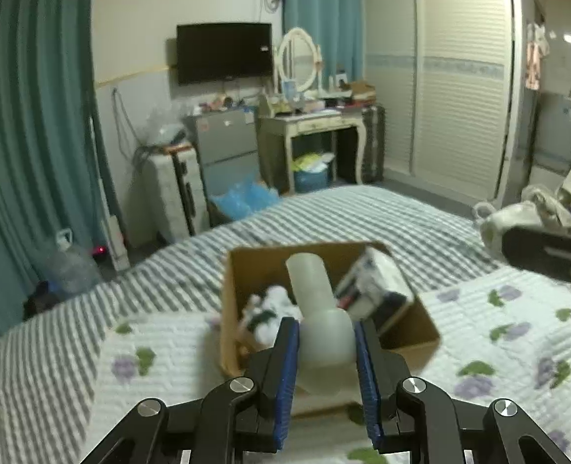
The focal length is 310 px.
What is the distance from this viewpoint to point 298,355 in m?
0.11

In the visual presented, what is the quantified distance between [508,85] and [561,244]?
225.9cm

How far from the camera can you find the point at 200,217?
1827 millimetres

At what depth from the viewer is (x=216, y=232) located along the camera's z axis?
64.4 cm

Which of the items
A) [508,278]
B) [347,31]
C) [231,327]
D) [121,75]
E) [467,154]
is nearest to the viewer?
[231,327]

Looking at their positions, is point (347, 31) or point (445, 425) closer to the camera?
point (445, 425)

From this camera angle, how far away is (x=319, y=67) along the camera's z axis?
2.26 m

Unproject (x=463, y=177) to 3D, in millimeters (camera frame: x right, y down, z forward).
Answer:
(1390, -456, 2105)

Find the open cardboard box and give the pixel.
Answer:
(427,338)

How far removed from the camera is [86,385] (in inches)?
12.56

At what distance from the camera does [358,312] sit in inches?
13.00

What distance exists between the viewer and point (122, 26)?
1.42 meters

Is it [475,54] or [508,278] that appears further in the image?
[475,54]

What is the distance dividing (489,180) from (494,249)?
2338 millimetres

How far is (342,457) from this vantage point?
253 millimetres

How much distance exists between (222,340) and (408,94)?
2.60 meters

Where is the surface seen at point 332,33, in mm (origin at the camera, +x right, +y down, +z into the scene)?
(339, -1712, 2214)

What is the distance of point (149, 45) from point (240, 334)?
2.01 metres
